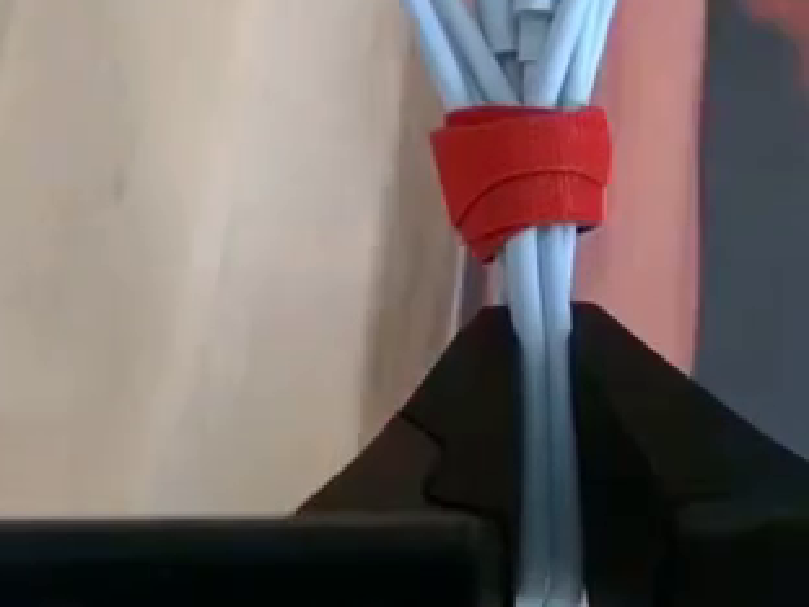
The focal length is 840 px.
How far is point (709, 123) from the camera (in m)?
0.165
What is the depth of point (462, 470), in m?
0.063
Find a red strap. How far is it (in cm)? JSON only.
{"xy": [522, 175], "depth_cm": 9.6}
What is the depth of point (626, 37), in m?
0.165
